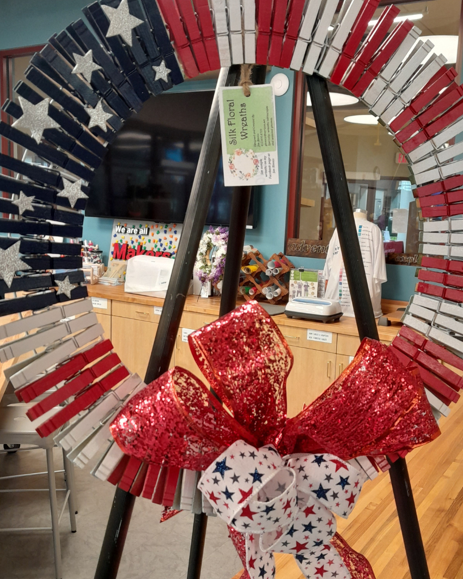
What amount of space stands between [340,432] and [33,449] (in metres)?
3.18

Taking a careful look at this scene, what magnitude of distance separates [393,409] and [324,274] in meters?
2.85

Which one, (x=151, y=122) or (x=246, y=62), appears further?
(x=151, y=122)

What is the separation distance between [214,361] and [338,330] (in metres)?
2.40

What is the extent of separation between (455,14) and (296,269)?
5.45 feet

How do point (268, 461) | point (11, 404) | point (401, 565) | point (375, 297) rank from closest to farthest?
point (268, 461)
point (401, 565)
point (11, 404)
point (375, 297)

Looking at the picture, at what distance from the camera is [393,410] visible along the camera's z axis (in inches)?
20.5

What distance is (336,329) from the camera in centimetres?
284

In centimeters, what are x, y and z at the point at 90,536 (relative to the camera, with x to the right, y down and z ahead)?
(-62, 110, 246)

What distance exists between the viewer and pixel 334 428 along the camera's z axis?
1.74 ft

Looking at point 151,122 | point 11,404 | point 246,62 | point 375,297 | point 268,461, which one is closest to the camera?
point 268,461

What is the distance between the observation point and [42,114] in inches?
21.2

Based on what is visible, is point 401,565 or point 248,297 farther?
point 248,297

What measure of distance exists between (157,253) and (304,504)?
3855 mm

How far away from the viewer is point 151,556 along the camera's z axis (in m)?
2.36

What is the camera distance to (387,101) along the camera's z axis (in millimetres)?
612

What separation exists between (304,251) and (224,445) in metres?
3.17

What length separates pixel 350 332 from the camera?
281 centimetres

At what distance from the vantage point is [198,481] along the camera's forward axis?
540 mm

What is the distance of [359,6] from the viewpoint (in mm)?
584

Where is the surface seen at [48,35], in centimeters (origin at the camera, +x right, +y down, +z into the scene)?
(-149, -207, 463)

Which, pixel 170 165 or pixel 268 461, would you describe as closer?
pixel 268 461

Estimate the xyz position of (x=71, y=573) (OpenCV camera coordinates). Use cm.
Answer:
(-64, 114, 222)
